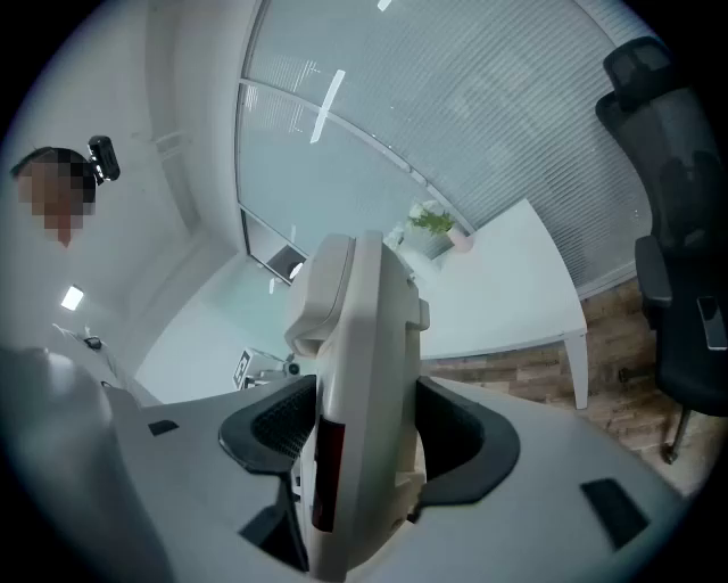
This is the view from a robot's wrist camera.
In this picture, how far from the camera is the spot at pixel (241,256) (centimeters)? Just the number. 204.3
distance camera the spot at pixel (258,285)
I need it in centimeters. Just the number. 203.8
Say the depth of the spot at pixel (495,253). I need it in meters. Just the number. 0.481
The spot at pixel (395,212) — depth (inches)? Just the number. 33.6
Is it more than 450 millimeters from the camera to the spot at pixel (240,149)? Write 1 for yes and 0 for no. 1
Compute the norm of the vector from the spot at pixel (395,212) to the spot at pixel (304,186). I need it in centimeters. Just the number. 60.2
